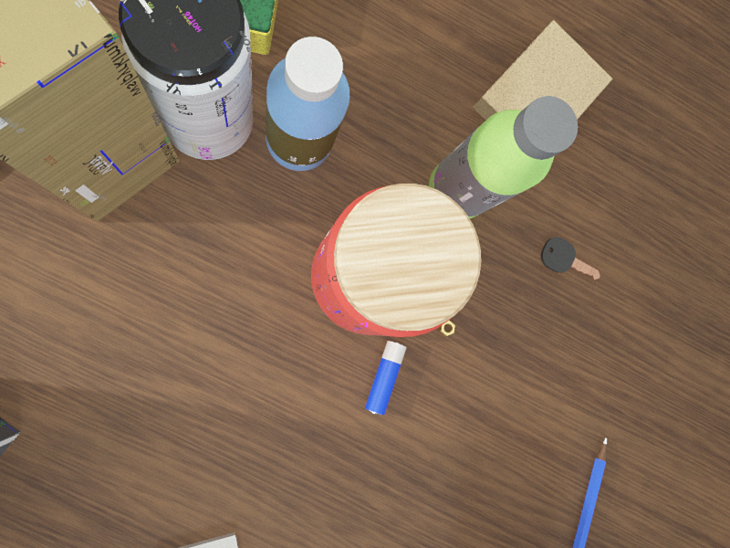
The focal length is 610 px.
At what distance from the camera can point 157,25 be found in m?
0.287

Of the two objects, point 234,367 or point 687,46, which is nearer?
point 234,367

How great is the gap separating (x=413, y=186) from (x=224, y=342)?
184mm

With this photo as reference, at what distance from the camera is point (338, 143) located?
44.6 centimetres

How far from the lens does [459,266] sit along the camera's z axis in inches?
12.51

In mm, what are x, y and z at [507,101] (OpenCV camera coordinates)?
(105, -126, 447)

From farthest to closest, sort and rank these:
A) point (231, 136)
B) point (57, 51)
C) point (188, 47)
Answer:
point (231, 136) > point (188, 47) > point (57, 51)

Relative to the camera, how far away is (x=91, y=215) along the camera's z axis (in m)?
0.393

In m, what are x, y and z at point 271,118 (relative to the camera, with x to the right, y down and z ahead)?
(-0.056, -0.093, 0.365)

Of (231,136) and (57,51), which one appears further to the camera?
(231,136)

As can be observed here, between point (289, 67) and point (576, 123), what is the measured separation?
0.151 metres

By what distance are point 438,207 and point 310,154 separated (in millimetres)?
118

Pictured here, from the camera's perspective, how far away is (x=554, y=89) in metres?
0.454

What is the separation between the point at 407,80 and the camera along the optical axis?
1.506 feet

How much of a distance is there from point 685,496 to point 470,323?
0.706 feet

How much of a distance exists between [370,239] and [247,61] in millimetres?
114

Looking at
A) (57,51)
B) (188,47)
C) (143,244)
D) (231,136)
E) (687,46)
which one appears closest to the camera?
(57,51)

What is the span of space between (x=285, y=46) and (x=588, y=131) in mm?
243

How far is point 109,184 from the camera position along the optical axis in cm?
36.9

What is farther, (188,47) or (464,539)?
(464,539)

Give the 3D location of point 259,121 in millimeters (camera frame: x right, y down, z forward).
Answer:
(-76, -110, 438)

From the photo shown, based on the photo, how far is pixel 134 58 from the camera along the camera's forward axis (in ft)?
0.987

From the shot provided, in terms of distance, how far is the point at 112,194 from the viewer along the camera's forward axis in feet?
1.275
